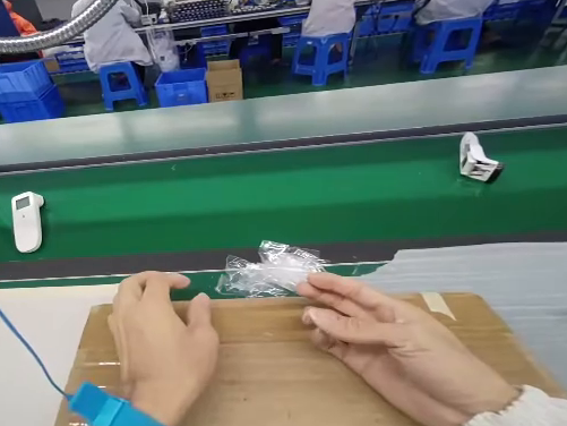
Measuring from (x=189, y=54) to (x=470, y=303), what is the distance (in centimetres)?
456.9

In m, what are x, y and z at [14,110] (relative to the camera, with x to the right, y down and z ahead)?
(-2.428, -1.261, 2.681)

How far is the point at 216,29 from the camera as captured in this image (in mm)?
4318

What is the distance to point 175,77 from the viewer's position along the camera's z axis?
2832mm

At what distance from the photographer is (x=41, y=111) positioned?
111.93 inches

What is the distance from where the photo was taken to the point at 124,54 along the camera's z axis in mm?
2898

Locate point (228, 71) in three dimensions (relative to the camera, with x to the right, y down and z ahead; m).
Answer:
(-0.454, -1.558, 2.911)

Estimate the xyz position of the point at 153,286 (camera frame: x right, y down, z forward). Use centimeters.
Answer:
(-10.7, 8.2, 28.1)

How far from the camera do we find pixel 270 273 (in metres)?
0.385

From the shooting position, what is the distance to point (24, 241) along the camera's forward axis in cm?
40.2

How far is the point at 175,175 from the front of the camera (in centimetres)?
59.5

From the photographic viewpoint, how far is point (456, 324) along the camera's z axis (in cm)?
35.9

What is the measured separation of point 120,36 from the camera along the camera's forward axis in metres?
2.744
